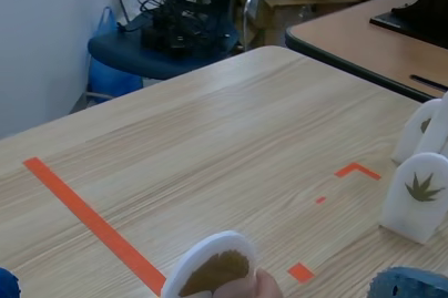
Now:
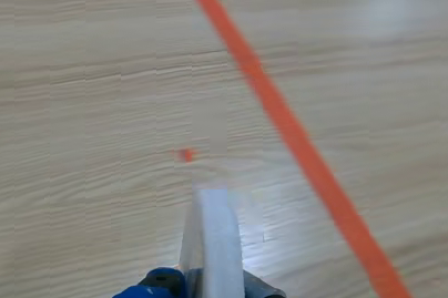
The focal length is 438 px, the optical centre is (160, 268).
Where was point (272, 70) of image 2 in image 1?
[115, 226]
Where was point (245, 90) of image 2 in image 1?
[100, 249]
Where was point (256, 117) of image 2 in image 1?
[114, 268]
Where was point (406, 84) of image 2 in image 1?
[213, 199]
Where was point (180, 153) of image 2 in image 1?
out of view
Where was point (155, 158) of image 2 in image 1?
out of view
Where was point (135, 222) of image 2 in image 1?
out of view
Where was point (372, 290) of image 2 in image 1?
out of view
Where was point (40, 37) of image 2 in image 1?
out of view
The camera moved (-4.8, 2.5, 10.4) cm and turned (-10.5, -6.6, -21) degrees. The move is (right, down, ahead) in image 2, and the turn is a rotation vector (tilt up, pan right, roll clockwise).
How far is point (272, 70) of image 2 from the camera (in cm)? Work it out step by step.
Match in image 1: (115, 226)
Lens distortion: small
Corrected for the turn = (115, 226) rotated by (10.5, 6.6, 21) degrees = (197, 140)
Parallax in x = 197 - 272 = -75 px
Pixels from centre = 197 - 160 = 37 px
Depth = (focal length · move right - pixels from centre · move ahead) / parallax = (438 · (-4.8) - 37 · 10.4) / (-75) = (-2102.4 - 384.8) / (-75) = -2487.2 / (-75) = 33.2 cm
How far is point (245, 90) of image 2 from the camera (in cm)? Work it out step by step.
Match in image 1: (100, 249)
Lens distortion: small
Corrected for the turn = (100, 249) rotated by (10.5, 6.6, 21) degrees = (175, 158)
Parallax in x = 175 - 245 = -70 px
Pixels from centre = 175 - 160 = 15 px
Depth = (focal length · move right - pixels from centre · move ahead) / parallax = (438 · (-4.8) - 15 · 10.4) / (-70) = (-2102.4 - 156) / (-70) = -2258.4 / (-70) = 32.3 cm
